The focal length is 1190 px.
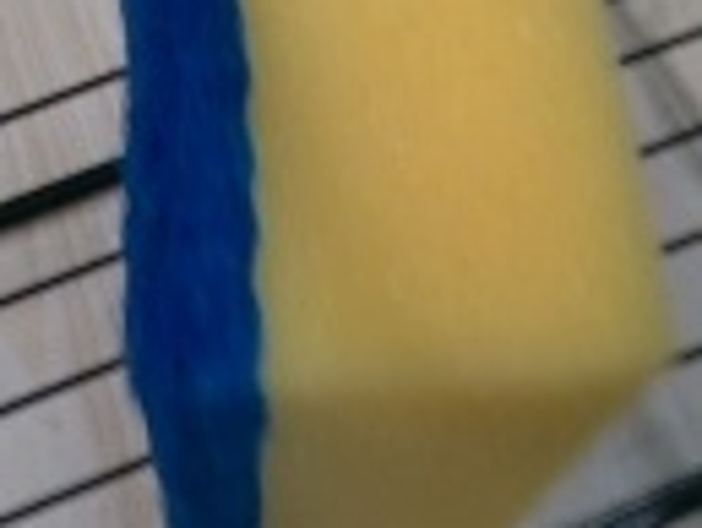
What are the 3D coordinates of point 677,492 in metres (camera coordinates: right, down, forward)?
(0.058, 0.041, 0.216)

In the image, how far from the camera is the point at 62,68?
25.6 centimetres

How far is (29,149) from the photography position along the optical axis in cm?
24.7

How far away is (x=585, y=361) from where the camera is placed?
80mm

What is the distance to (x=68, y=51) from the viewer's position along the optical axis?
25.9cm

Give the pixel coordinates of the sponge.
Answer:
(383, 155)

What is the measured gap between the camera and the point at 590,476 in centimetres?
21.9

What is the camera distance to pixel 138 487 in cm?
21.4

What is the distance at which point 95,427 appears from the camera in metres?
0.219

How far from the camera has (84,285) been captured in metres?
0.232
